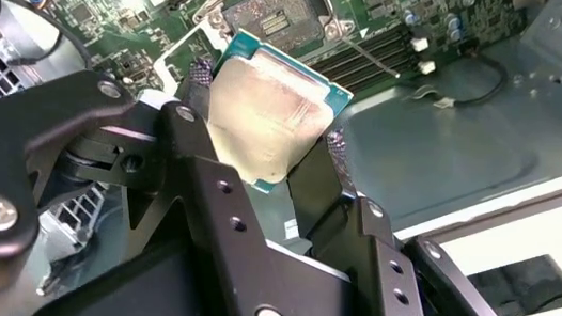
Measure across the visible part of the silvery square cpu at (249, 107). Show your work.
Physical span ≈ 4.2 cm
Edges: (210, 84), (312, 145)
Span in the image = √((312 − 210)² + (145 − 84)²) = 119 px
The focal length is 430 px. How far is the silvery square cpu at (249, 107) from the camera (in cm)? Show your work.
Depth = focal length × physical span ÷ span in the image = 430 × 4.2 ÷ 119 = 15.2 cm
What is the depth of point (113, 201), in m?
0.41
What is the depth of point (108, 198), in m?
0.40
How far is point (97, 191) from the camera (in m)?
0.39
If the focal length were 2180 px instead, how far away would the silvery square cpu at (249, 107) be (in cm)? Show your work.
Depth = focal length × physical span ÷ span in the image = 2180 × 4.2 ÷ 119 = 76.9 cm
